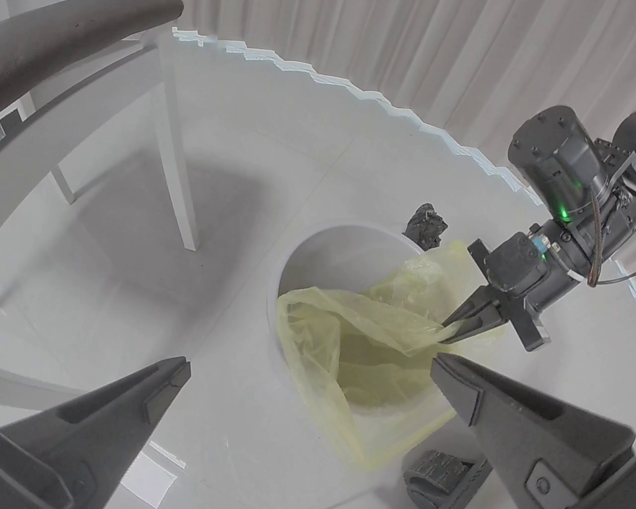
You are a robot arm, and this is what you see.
[request] At what distance from the camera does point (388, 40) appear? Roughly is fine.
[reply] It's about 0.94 m away.
[request] which one closer to camera, point (149, 52) or point (206, 417)?
[reply] Closer: point (149, 52)
[request] Does point (406, 153) appear closer to the camera than point (215, 276) in this picture?
[reply] no
[request] Range to point (307, 172)? Roughly is fine.
[reply] Estimated at 0.73 m.
[request] Is the camera more than 0.9 m away from point (335, 262)?
[reply] no
